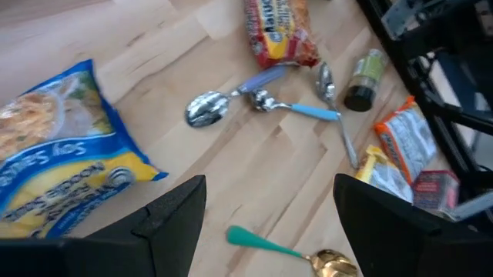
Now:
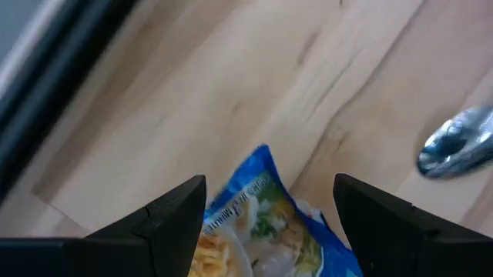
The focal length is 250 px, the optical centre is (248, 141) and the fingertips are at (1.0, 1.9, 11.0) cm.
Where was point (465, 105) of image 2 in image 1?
[216, 90]
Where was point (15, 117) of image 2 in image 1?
out of view
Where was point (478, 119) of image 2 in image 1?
[216, 100]
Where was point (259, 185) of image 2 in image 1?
[81, 74]
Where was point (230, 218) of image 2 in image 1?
[57, 88]
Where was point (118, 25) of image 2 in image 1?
out of view
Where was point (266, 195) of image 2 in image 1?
[84, 82]
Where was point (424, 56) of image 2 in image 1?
[198, 64]
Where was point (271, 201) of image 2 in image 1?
[88, 85]
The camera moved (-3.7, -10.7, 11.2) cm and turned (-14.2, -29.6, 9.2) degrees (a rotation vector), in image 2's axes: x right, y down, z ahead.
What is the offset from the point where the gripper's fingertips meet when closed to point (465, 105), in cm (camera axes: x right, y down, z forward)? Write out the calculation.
Match in image 1: (216, 90)
Lens distortion: small
Corrected for the turn = (216, 90) rotated by (14.2, 29.6, -9.2) degrees = (339, 9)
Shift in x = 339 − 465 = -126 px
Pixels from centre = 339 − 248 = 91 px
Depth = (focal length × move right − pixels from centre × move ahead) / shift = (250 × (-3.7) − 91 × 11.2) / (-126) = (-925 − 1019.2) / (-126) = -1944.2 / (-126) = 15.4 cm
Right of the camera = (x − centre x) × depth / focal length = (465 − 248) × 15.4 / 250 = 13.4 cm
Down from the camera = (y − centre y) × depth / focal length = (105 − 141) × 15.4 / 250 = -2.2 cm
Offset = (right, down, depth) − fingertips = (13.4, -2.2, 15.4) − (1.0, 1.9, 11.0) = (12.4, -4.1, 4.4) cm
Between the fingers? no
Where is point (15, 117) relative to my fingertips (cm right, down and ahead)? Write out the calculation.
Match in image 1: out of view, so can't triangulate
Depth ≈ 12.7 cm
Right of the camera ≈ -12.0 cm
Down from the camera ≈ -1.2 cm
Offset = (right, down, depth) − fingertips = (-12.0, -1.2, 12.7) − (1.0, 1.9, 11.0) = (-13.0, -3.1, 1.7) cm
Between the fingers? no
